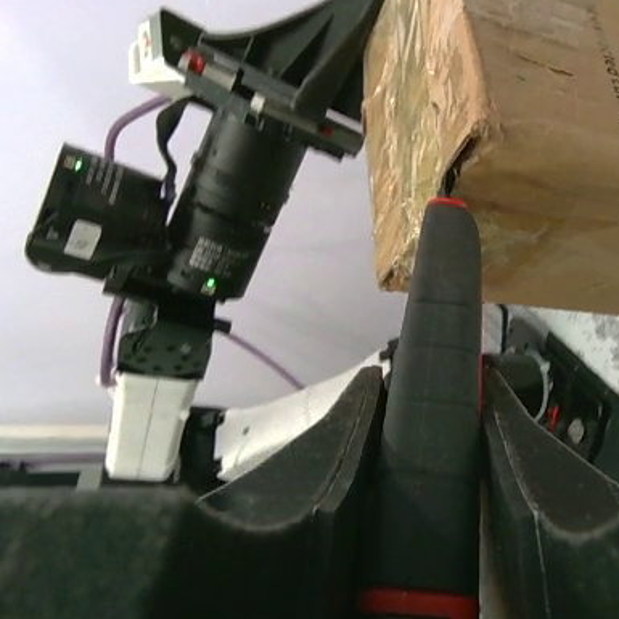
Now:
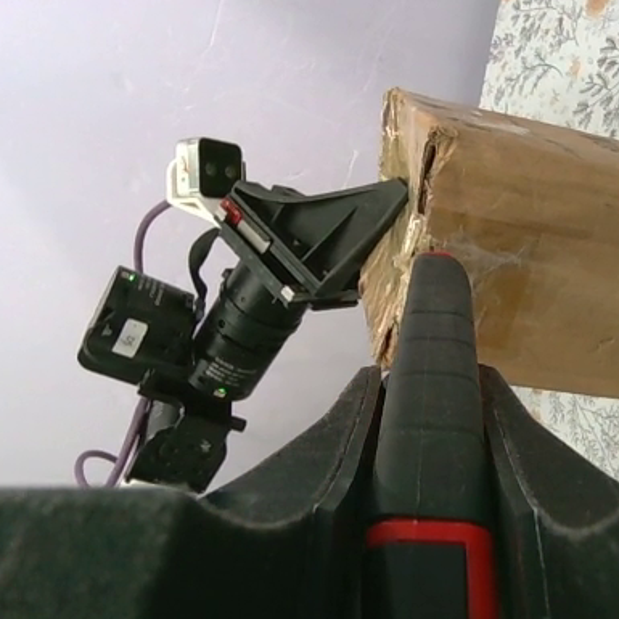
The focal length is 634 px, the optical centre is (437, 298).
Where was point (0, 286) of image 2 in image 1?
[27, 157]
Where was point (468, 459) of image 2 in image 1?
on the gripper
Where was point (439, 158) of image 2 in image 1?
moved
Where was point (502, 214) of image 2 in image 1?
moved
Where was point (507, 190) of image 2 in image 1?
moved
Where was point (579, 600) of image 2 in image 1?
on the gripper
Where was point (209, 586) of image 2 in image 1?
on the gripper
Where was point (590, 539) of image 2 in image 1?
on the gripper
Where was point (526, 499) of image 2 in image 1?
on the gripper
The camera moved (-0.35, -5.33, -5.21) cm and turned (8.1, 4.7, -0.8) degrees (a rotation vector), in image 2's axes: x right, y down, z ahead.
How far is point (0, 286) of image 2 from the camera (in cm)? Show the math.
Match in image 1: (27, 157)
Lens distortion: too large to triangulate
Depth by eye ≈ 71.5 cm
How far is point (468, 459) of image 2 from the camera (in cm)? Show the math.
Match in image 1: it moves with the camera, so can't triangulate
Depth by eye ≈ 9.5 cm
